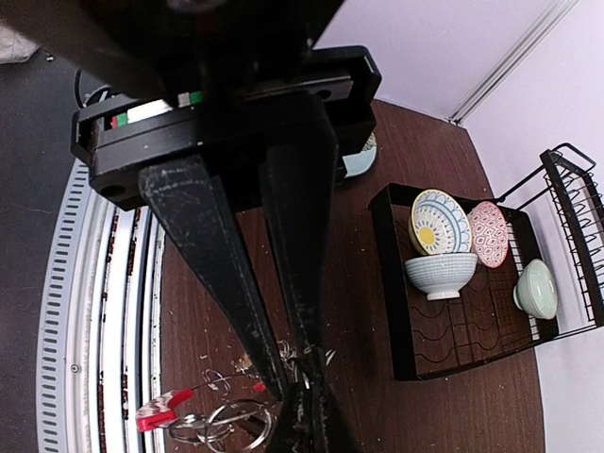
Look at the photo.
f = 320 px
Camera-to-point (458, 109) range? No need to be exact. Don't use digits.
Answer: eighty centimetres
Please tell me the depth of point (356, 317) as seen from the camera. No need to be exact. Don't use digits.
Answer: forty-three centimetres
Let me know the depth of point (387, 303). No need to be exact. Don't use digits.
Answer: forty-two centimetres
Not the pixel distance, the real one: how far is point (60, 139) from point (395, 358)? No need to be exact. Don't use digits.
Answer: fifty-eight centimetres
